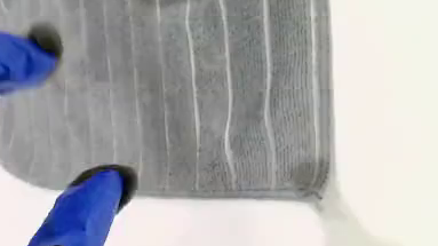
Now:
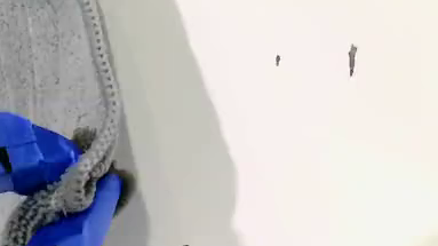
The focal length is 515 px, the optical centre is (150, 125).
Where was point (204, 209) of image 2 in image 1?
out of view
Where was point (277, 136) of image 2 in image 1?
out of view
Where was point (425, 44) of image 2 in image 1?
out of view
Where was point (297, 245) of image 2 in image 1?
out of view
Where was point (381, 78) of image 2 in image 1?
out of view
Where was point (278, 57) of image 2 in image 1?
out of view
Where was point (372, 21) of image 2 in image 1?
out of view
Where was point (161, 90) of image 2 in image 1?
out of view
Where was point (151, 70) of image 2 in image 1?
out of view
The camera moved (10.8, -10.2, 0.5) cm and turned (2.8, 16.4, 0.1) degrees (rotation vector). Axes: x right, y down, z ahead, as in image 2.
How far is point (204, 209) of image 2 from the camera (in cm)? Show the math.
Match in image 1: out of view, so can't triangulate
Estimated depth ≈ 18.5 cm
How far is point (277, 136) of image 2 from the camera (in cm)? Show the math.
Match in image 1: out of view, so can't triangulate
Estimated depth ≈ 16.7 cm
